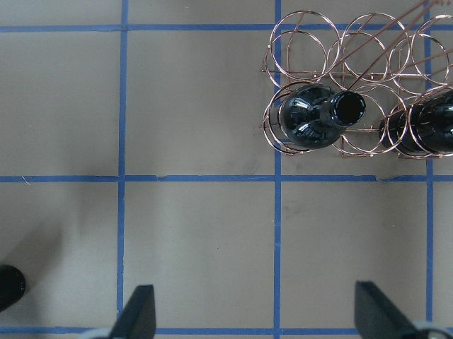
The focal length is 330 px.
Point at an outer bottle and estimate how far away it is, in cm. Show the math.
Location: (11, 277)
Endpoints: (12, 266), (12, 304)
Span in the image = 304 − 266 = 38 px
Physical span ≈ 5.5 cm
Distance from the camera = focal length × physical span ÷ span in the image = 330 × 5.5 ÷ 38 = 47.8 cm
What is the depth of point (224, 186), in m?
0.516
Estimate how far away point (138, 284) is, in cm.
51.5
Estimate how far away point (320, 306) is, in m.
0.514
